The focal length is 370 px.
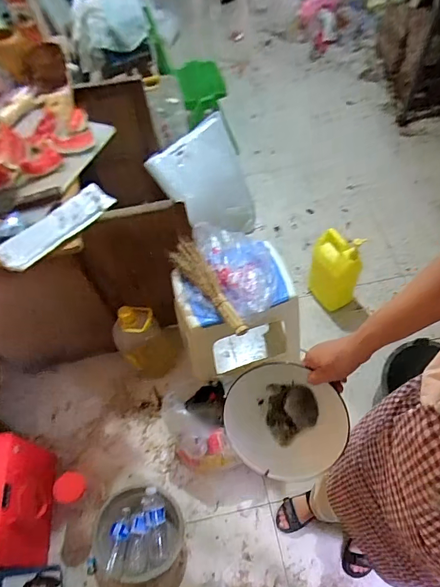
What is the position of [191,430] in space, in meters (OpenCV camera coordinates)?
(-0.087, 0.452, 1.122)

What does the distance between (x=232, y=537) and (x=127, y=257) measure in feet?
3.24

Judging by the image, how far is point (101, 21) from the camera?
1943 millimetres

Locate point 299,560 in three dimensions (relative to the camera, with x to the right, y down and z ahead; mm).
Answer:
(260, 872, 992)

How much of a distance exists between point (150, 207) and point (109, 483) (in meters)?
0.92

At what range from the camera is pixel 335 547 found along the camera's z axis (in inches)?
39.08

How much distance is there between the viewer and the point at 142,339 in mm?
1411

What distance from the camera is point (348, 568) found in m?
0.95

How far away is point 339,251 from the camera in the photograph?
4.813 ft

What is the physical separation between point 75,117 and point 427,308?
3.870 ft

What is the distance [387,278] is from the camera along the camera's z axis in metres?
1.72

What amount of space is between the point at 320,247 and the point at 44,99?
3.285 feet

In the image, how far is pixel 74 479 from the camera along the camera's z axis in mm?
1059

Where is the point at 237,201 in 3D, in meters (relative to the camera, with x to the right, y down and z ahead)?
(0.106, -0.383, 1.961)

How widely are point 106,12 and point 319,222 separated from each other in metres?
1.22

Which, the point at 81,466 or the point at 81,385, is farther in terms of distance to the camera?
the point at 81,385

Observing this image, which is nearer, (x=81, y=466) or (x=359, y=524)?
(x=359, y=524)

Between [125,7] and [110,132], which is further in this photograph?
[125,7]

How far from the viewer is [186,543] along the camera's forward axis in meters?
1.06

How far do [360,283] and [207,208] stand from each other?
0.78m

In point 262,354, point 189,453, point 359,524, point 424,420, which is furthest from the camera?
point 262,354

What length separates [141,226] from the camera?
1.18m

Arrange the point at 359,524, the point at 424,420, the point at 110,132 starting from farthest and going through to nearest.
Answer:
the point at 110,132
the point at 359,524
the point at 424,420
